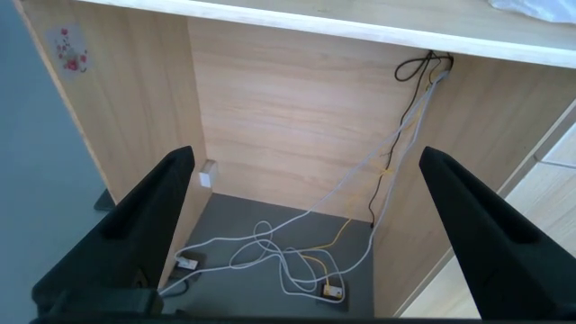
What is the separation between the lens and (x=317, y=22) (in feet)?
1.09

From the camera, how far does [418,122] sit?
89.9cm

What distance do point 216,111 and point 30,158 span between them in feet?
3.63

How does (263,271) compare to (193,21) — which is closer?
(193,21)

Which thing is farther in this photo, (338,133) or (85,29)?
(338,133)

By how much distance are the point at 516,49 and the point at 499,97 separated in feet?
0.85

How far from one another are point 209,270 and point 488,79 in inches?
40.98

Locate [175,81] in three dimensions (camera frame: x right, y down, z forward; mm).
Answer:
(-323, -240, 833)

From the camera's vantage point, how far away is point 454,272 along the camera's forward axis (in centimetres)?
62.9

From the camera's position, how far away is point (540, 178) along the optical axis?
42.6 cm

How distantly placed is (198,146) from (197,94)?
0.20 metres

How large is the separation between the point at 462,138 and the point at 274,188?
768 mm

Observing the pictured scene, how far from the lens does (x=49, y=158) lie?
1.44m

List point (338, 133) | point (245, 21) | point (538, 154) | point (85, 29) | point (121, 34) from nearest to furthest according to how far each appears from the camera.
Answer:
1. point (245, 21)
2. point (538, 154)
3. point (85, 29)
4. point (121, 34)
5. point (338, 133)

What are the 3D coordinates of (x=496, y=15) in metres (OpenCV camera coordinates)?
(0.284, -0.207, 0.404)

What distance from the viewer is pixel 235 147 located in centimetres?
112.7

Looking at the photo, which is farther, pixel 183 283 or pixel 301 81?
pixel 183 283

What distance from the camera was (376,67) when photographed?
83.1 centimetres

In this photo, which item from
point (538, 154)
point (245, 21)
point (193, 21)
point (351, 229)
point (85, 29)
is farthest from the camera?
point (351, 229)

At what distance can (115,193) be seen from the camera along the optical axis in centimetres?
69.3

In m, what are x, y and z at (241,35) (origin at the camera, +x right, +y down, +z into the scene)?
(-0.135, -0.371, 0.835)

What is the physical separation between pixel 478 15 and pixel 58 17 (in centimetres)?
62.2

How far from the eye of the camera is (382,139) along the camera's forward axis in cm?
99.1
